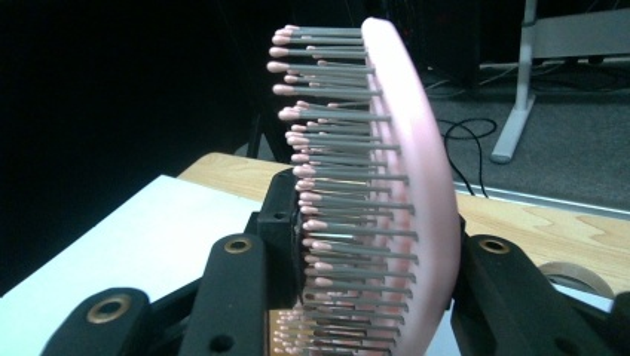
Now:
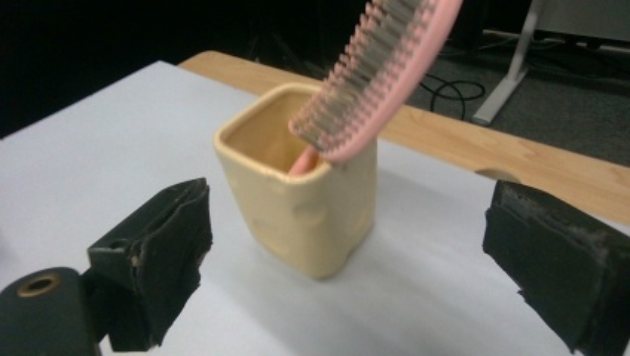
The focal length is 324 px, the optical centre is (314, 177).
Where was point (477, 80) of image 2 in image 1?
[486, 116]
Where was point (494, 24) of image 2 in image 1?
[489, 57]
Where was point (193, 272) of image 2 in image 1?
on the gripper
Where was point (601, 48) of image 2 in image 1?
[604, 61]
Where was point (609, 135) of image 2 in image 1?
out of view
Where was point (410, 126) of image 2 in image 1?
hidden
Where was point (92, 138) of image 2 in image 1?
[93, 283]
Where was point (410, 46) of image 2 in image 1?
moved
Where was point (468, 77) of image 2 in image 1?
[476, 114]
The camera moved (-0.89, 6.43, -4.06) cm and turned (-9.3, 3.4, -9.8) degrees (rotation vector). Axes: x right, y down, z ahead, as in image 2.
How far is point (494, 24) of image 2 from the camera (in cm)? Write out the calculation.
Match in image 1: (489, 57)
Lens distortion: small
Corrected for the turn = (489, 57) rotated by (9.3, -3.4, 9.8) degrees = (499, 31)
Disparity in y = 31 - 24 = 7 px, too small to triangulate
Depth: about 159.6 cm
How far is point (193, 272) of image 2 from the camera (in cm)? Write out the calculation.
Match in image 1: it moves with the camera, so can't triangulate
Depth: about 7.9 cm
